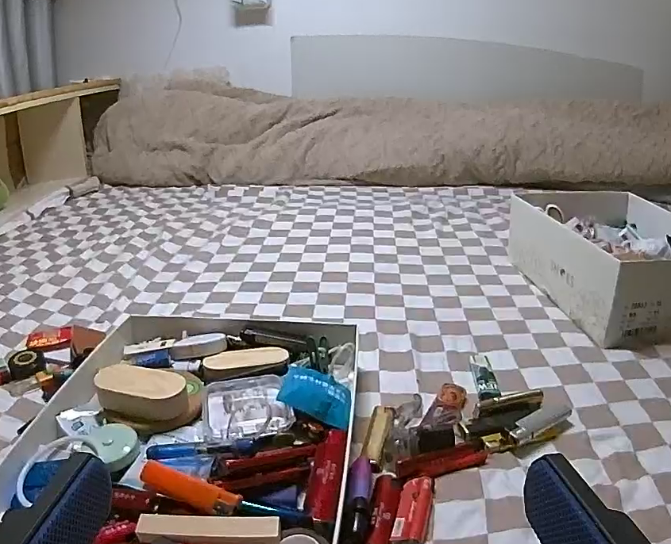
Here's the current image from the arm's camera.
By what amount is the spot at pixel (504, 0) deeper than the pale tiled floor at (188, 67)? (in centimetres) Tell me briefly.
There isn't a pale tiled floor in this view.
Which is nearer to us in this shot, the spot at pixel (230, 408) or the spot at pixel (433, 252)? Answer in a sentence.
Depth-wise, of the spot at pixel (230, 408) and the spot at pixel (433, 252), the nearer is the spot at pixel (230, 408).
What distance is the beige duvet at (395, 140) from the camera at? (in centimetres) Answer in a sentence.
The beige duvet at (395, 140) lies at roughly 123.2 cm from the camera.
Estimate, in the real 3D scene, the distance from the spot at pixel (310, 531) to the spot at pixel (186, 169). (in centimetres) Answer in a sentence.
The spot at pixel (310, 531) and the spot at pixel (186, 169) are 112.7 cm apart.
